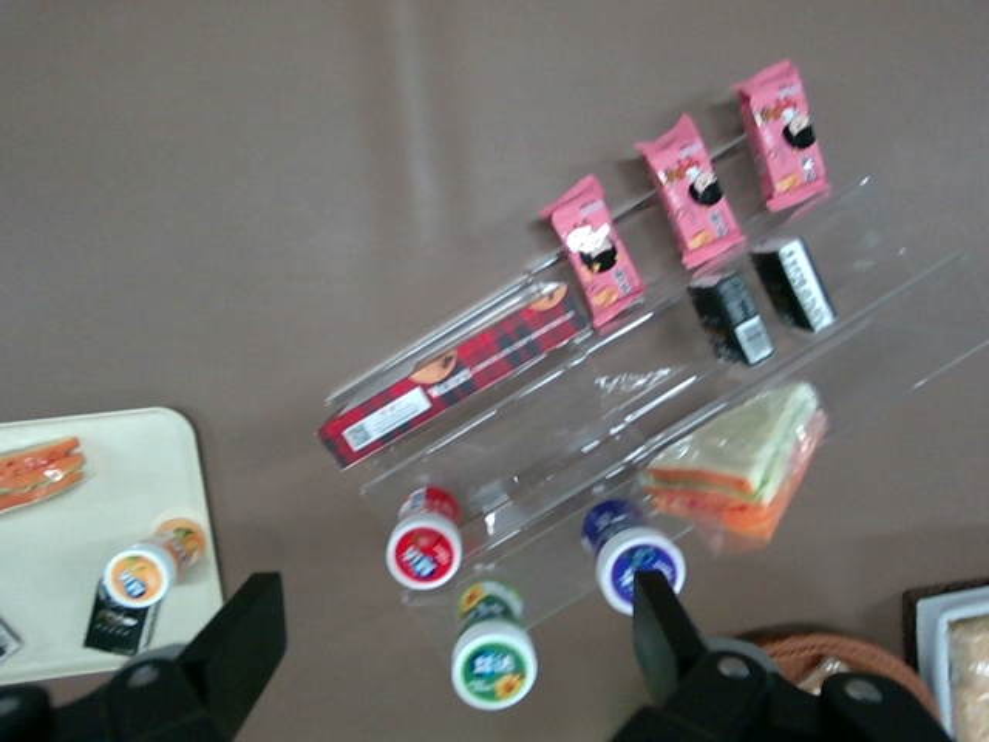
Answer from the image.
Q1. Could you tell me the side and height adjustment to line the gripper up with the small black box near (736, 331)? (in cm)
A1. Pointing the fingers straight at the small black box near (736, 331) calls for a shift of 18.9 cm right and 4.5 cm up.

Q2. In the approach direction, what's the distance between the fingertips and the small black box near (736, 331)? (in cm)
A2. Depth-wise, along the approach, the small black box near (736, 331) lies in front of the fingers by 31.2 cm.

